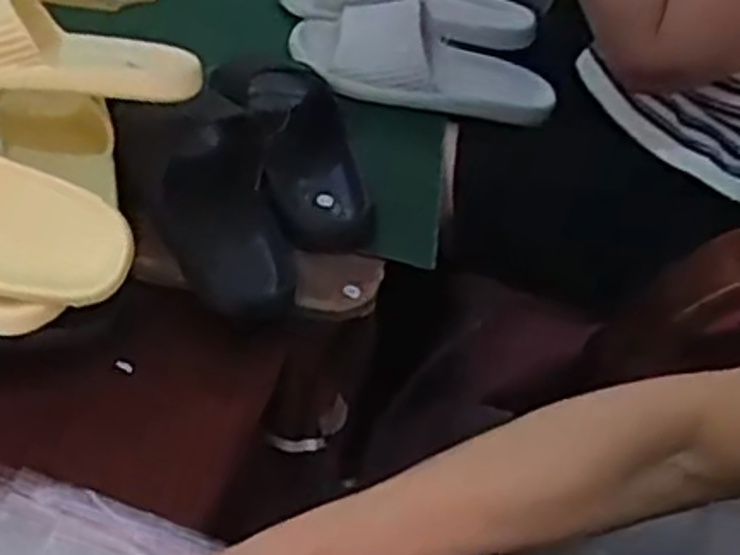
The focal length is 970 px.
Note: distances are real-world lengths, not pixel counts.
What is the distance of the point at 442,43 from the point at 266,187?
33.9cm

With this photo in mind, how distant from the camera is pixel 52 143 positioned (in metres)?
0.82

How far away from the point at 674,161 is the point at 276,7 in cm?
46.0

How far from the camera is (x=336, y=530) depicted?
47.2 centimetres

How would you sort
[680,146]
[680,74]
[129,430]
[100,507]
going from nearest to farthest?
[100,507] < [129,430] < [680,74] < [680,146]

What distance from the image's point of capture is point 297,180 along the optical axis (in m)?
0.82

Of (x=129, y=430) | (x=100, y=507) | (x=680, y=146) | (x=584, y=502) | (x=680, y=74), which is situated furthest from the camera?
(x=680, y=146)

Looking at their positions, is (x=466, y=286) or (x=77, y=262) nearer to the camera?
(x=77, y=262)

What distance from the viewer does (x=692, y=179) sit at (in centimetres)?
92.5

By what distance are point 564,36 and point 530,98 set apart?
0.11 m

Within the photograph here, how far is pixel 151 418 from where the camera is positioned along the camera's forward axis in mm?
712

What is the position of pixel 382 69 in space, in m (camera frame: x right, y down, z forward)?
(0.011, -0.204, 0.960)

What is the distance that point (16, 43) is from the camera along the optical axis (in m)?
0.67

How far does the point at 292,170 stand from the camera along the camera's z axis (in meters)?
0.84

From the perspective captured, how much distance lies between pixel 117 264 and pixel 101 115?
17.6cm

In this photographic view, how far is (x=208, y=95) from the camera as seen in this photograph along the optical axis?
2.619 feet

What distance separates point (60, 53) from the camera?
27.91 inches

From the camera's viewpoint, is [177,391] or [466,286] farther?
[466,286]

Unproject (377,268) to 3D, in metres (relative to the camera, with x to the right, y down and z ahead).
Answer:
(0.006, -0.007, 0.798)

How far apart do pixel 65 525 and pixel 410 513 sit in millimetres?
225

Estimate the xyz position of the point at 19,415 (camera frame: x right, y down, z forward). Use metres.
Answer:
(-0.254, 0.100, 0.679)

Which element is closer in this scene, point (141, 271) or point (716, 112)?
point (141, 271)

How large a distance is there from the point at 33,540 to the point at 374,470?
499 millimetres
